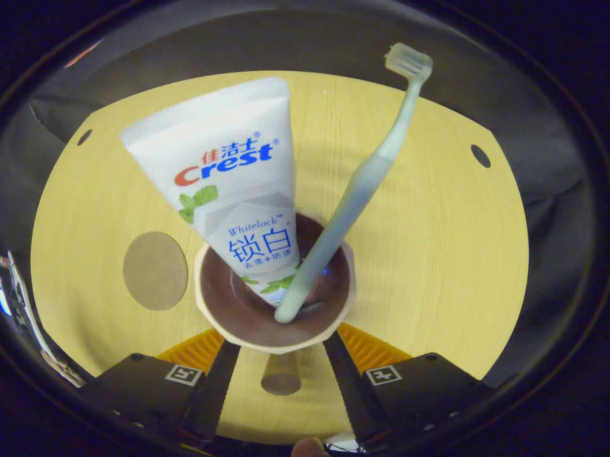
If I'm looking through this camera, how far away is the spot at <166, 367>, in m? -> 0.052 m
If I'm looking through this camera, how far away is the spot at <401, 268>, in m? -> 0.194 m
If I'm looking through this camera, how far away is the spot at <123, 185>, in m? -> 0.190 m
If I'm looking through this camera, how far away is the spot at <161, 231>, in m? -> 0.182 m
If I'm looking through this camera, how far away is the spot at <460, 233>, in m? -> 0.208 m
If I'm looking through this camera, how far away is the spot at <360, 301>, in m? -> 0.184 m
